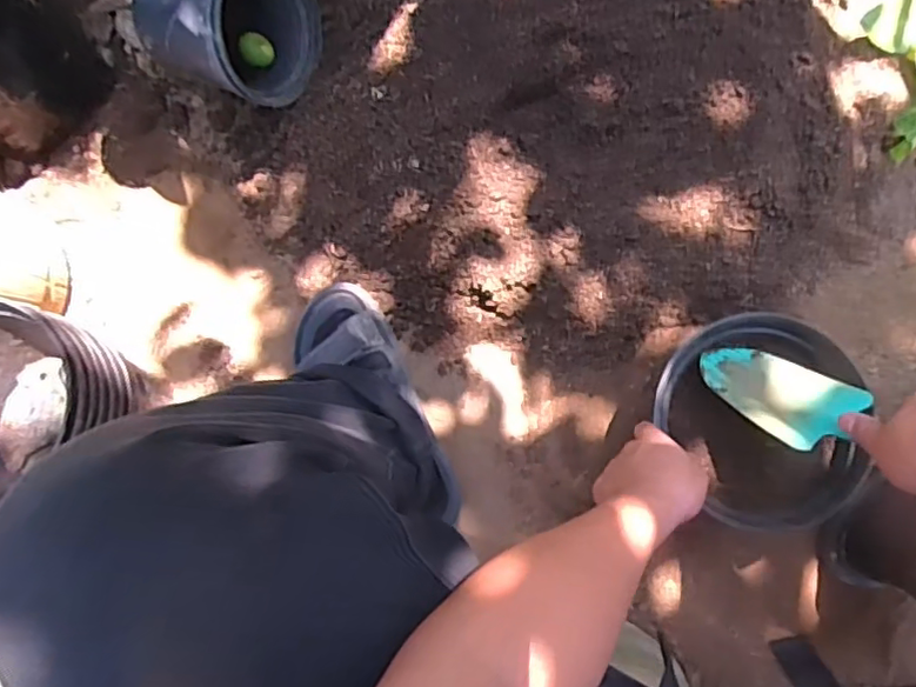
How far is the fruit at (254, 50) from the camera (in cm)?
73.3
